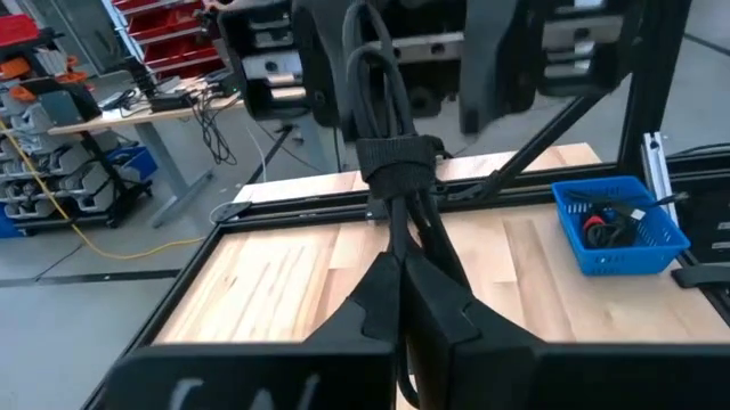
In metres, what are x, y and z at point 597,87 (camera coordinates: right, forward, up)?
(0.107, 0.171, 0.057)

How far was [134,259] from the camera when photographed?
7.640ft

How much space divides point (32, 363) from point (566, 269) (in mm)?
2372

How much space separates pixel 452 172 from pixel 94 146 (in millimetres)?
2870

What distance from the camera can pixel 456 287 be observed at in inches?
3.18

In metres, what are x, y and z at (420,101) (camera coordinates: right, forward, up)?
(0.027, 0.194, 0.056)

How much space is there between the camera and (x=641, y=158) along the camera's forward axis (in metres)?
0.53

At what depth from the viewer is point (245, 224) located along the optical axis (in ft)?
2.39

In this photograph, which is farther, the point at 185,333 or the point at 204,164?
the point at 204,164

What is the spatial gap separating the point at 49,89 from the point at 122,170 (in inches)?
34.33

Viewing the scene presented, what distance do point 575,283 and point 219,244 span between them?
608mm

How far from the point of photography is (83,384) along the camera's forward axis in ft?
5.24

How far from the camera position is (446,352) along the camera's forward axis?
64 millimetres

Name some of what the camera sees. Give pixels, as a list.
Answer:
- bundled black USB cable (392, 171)

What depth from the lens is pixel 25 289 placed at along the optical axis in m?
2.30

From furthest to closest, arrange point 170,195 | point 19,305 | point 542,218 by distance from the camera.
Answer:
point 170,195
point 19,305
point 542,218

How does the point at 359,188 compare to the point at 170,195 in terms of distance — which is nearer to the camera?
the point at 359,188

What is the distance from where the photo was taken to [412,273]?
0.09 meters
